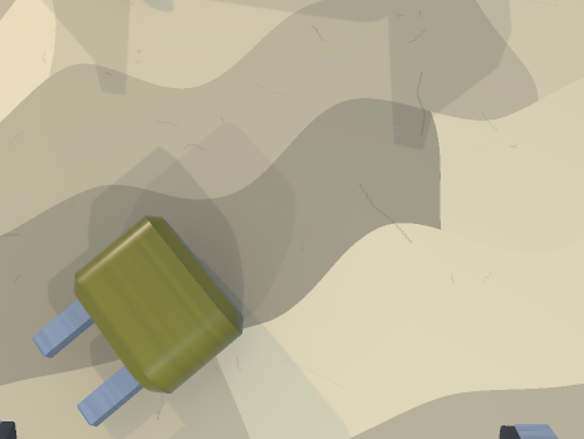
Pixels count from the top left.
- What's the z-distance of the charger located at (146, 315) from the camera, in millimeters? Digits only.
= 193
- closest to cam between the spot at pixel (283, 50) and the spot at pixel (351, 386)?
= spot at pixel (351, 386)
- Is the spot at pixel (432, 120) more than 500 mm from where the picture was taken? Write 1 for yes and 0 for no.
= 0
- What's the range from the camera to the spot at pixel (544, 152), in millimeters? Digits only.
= 212
